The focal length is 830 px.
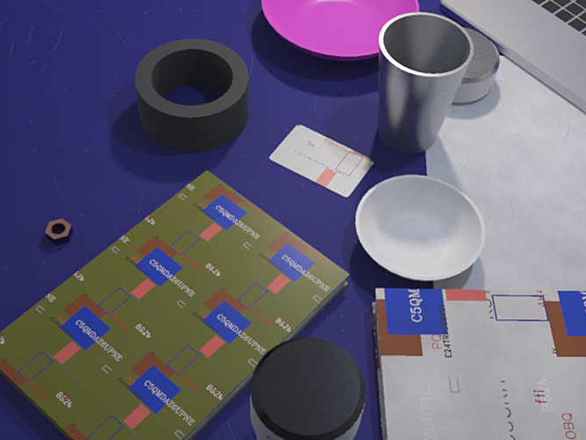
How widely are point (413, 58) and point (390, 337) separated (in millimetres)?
281

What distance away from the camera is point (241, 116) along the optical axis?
78.9cm

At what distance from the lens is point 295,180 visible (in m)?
0.772

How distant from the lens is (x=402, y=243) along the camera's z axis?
2.391 ft

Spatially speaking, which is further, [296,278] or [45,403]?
[296,278]

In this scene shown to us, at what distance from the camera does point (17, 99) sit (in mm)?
819

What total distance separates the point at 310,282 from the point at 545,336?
19.4 cm

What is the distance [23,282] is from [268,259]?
0.202m

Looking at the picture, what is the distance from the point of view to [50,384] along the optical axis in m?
0.625

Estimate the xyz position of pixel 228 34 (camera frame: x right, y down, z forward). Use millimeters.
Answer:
(-68, -198, 889)

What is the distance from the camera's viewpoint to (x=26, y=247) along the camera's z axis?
2.346 ft

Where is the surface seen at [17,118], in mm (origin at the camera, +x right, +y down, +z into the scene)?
(-262, -97, 804)

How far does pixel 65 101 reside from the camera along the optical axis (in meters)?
0.820

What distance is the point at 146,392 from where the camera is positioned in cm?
62.4

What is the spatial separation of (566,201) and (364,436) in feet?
1.011

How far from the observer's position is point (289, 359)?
53.9cm

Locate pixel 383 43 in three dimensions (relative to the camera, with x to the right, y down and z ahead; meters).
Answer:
(0.080, -0.157, 0.737)

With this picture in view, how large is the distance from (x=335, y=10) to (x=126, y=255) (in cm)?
38.7

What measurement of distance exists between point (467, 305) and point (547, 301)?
67 mm
